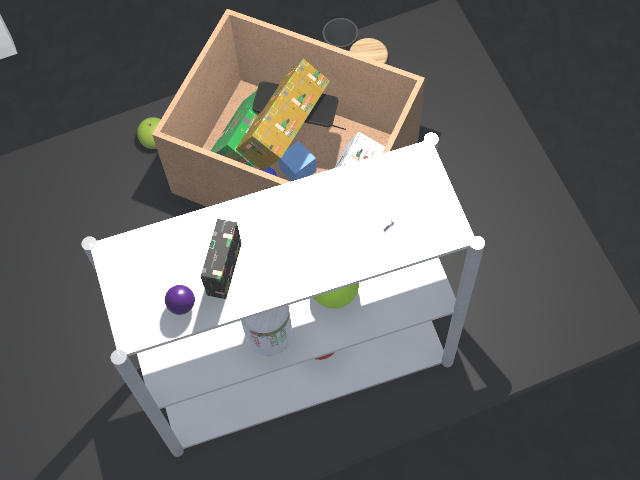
- camera depth of the spot at pixel column 301, row 56: 1.96 meters
- the box at column 283, row 115–the ball at column 179, row 299 distance: 0.59 meters
- nearer of the ball at column 179, row 299 and the cube at column 297, row 162: the ball
- farther one between the spot at pixel column 432, row 222 and the spot at pixel column 356, row 32: the spot at pixel column 356, row 32
- measured distance the spot at pixel column 285, row 384 to the cube at column 297, row 162: 0.43 meters
